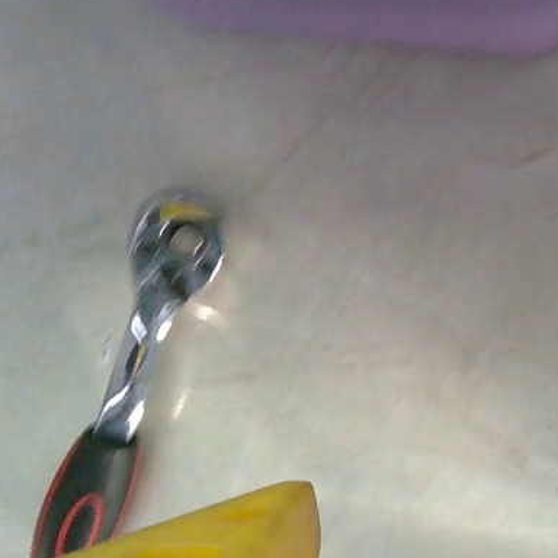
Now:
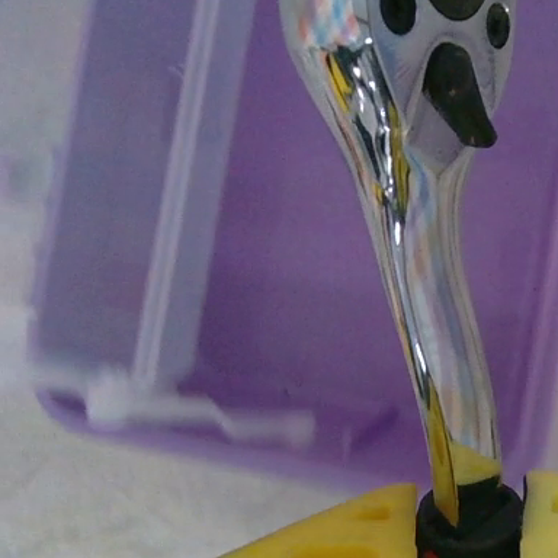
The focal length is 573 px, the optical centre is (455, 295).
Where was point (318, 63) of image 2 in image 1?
moved
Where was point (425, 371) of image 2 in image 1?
moved
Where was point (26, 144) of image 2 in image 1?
out of view
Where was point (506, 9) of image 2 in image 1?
moved
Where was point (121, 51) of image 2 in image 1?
out of view
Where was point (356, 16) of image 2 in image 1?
moved
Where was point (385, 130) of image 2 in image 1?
moved
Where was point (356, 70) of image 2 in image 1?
moved
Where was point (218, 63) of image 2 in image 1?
out of view
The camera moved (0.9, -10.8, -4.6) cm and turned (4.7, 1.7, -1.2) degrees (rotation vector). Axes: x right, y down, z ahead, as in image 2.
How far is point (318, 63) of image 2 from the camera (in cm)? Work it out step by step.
Match in image 1: it moved, so can't triangulate
Depth by eye: about 6.7 cm
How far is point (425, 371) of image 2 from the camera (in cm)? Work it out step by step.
Match in image 1: it moved, so can't triangulate
Depth by eye: about 7.5 cm
